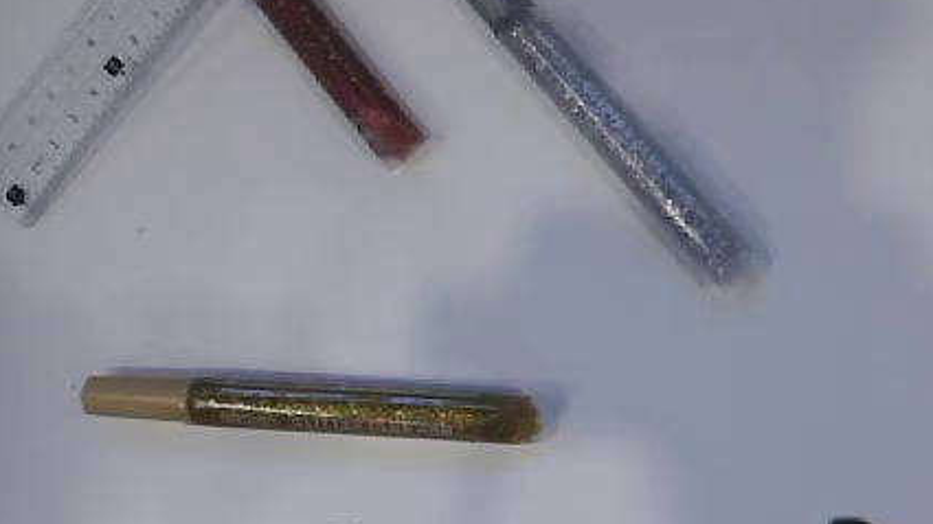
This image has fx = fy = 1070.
the gold glue pen near (306, 408) actual length - 13 cm
